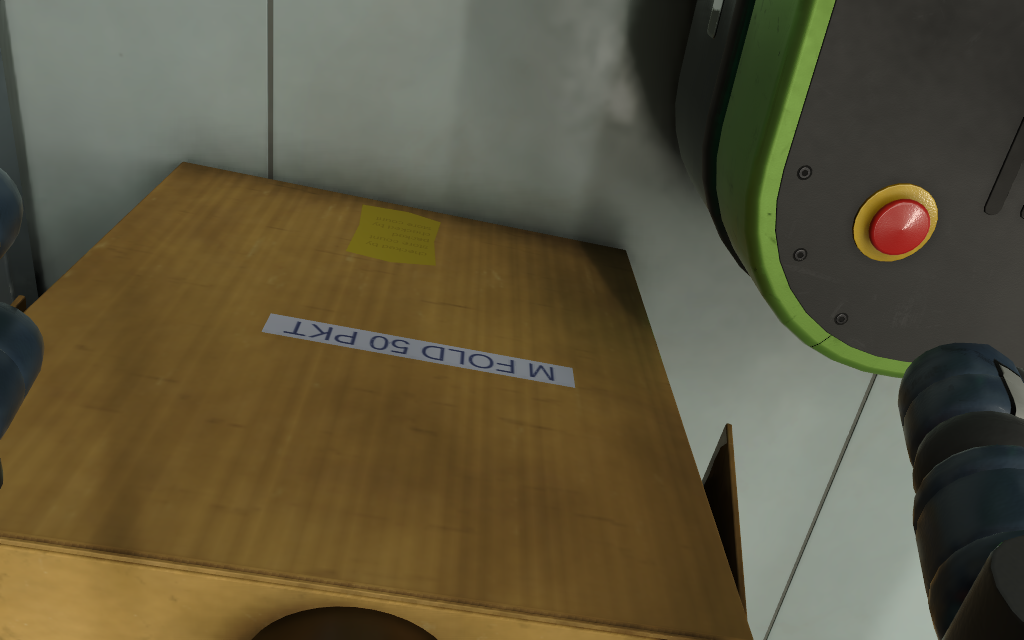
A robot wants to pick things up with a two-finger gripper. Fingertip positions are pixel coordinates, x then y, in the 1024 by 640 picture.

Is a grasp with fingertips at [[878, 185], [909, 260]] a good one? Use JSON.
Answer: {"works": true}

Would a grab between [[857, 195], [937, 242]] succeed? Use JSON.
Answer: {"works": true}

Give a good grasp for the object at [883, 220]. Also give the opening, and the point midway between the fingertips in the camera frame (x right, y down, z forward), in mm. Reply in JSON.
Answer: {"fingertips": [[856, 257], [934, 186]], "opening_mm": 56, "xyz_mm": [219, -56, 475]}

